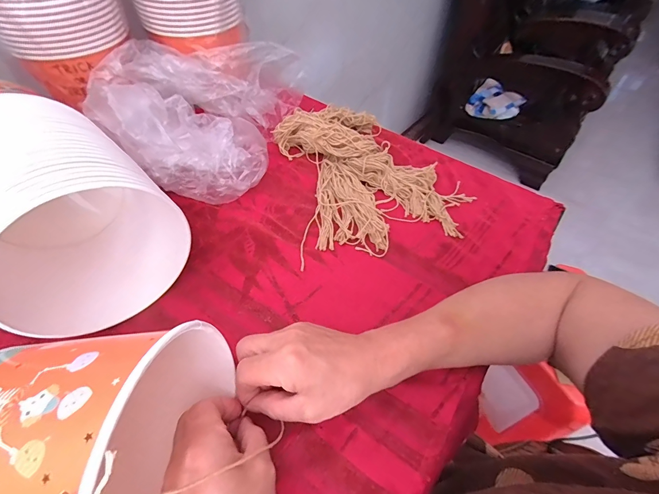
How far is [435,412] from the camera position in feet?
0.978

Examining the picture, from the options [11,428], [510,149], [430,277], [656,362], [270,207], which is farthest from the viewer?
[510,149]

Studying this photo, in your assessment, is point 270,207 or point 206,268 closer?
point 206,268

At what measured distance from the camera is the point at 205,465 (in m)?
0.202

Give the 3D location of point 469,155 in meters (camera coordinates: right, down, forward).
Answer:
(0.812, -0.530, 1.869)

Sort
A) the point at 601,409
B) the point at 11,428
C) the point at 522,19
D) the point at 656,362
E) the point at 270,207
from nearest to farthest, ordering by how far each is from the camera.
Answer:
the point at 11,428, the point at 656,362, the point at 601,409, the point at 270,207, the point at 522,19

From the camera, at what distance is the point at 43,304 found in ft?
1.112

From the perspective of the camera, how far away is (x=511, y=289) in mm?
313

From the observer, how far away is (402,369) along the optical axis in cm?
26.6

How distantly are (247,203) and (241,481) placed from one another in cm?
34.1

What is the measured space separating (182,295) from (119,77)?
340 millimetres

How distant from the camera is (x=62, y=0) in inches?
16.49

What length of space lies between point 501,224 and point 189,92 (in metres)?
0.493

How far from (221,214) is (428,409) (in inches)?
13.54

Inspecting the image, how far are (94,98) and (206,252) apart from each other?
21.7 cm

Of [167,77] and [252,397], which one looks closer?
[252,397]

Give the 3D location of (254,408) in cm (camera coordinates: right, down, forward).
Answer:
(-6.3, 13.5, 27.1)

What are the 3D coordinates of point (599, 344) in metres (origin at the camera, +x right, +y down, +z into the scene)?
(0.211, 0.076, 0.252)

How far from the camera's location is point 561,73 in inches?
53.11

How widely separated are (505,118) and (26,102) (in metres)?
1.815

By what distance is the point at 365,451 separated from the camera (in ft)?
0.915

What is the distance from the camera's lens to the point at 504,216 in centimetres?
45.0

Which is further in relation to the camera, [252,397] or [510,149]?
[510,149]
